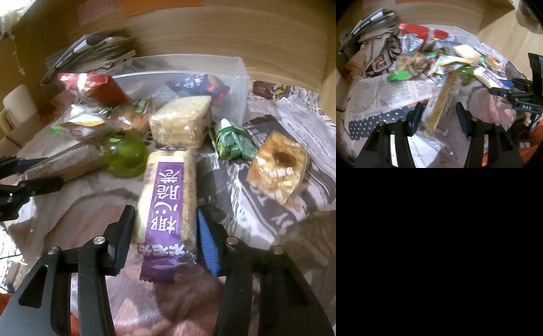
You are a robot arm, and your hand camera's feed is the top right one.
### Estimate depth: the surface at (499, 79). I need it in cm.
17.2 cm

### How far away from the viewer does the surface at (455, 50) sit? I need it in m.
0.209 m

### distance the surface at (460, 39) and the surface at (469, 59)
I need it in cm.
8.6 cm

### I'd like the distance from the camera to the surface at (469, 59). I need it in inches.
7.3 in

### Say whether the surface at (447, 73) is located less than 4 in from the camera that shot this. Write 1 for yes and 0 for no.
0

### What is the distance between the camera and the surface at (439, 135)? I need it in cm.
10.2 cm

